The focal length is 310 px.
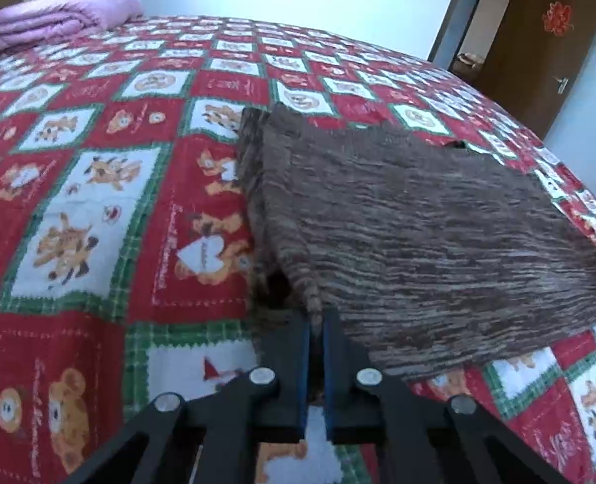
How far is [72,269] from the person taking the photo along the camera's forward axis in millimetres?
131

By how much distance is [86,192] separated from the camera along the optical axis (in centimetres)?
17.2

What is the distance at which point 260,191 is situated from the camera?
197mm

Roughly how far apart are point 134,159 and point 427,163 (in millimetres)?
270

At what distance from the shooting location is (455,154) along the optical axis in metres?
0.312

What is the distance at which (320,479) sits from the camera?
0.094 m

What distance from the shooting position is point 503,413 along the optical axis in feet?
0.415

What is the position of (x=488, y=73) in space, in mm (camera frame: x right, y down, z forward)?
(1837, -1657, 2205)

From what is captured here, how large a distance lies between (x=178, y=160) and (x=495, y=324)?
253 mm

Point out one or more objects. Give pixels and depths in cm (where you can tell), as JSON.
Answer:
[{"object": "folded purple blanket", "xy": [61, 18]}, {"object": "brown door", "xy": [539, 41], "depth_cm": 152.6}, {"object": "brown striped knit garment", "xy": [415, 230], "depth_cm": 20.5}]

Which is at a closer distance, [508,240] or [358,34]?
[508,240]

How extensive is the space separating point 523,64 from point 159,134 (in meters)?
2.959

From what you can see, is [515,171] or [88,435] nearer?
[88,435]

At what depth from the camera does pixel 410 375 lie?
0.132 metres

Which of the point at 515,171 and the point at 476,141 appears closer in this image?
the point at 515,171

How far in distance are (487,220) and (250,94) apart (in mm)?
294

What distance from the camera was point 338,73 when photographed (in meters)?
0.520

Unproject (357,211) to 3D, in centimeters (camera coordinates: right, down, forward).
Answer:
(4.1, -2.1, 20.4)
